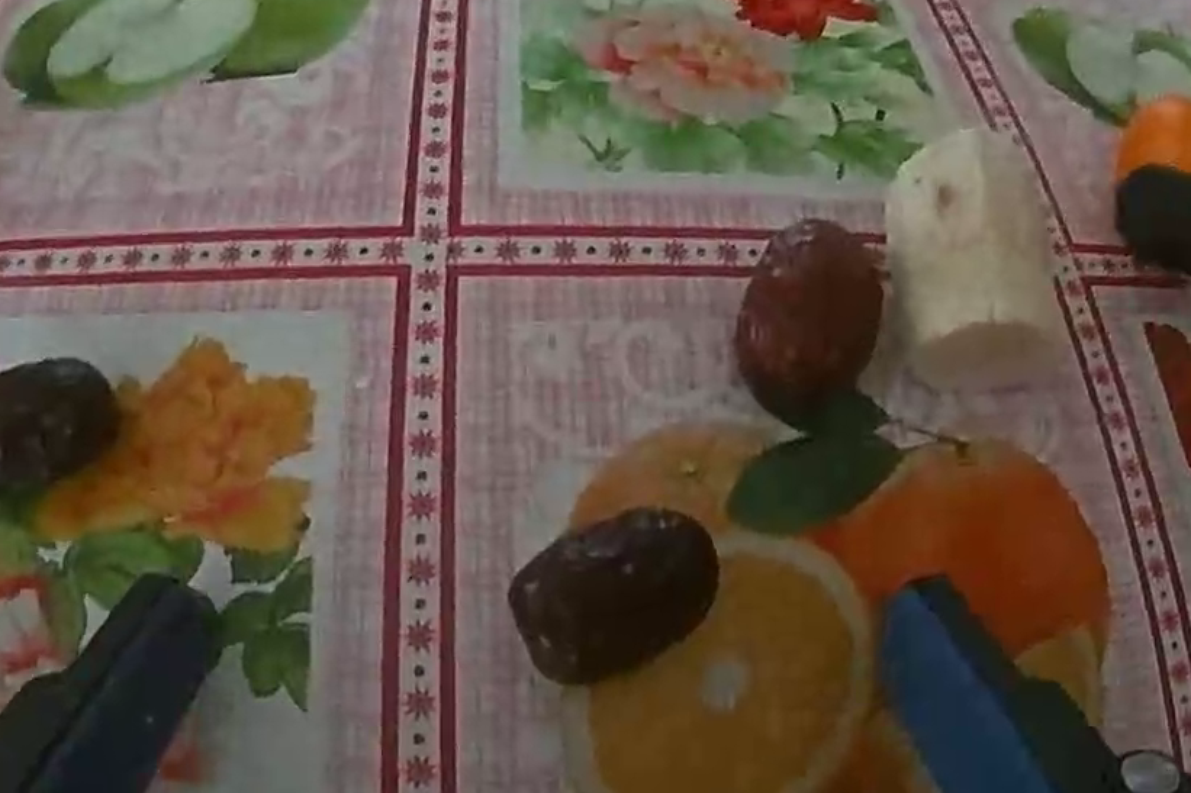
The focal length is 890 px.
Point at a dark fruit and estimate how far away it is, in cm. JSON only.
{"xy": [623, 587], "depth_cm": 10.5}
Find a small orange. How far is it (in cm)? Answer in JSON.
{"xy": [1187, 135], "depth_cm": 13.8}
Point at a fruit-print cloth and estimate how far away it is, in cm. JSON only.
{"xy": [412, 176], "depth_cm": 15.3}
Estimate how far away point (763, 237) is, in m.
0.15
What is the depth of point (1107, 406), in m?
0.14
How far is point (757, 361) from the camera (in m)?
0.13
